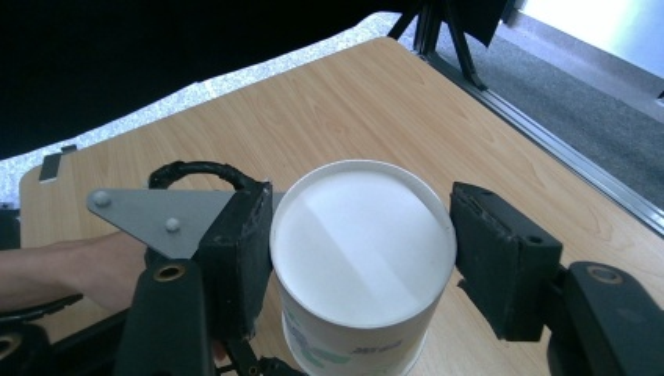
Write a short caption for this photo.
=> A gripper reaches around an upside-down paper cup on a table.
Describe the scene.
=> A black two-jawed gripper is positioned around a white paper cup that stands upside down on a wooden-looking table. A person's hand and forearm come in from the left, beside a grey metal plate. Beyond the table are a grey carpeted floor and a large black area.
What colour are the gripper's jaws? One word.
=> Black
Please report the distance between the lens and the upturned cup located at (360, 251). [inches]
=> Around 3.5 inches.
